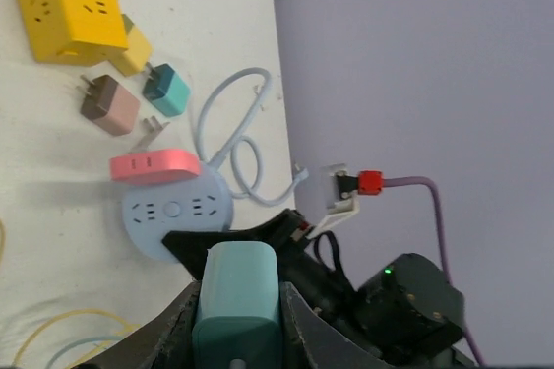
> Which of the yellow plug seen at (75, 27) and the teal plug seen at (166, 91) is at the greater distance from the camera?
teal plug
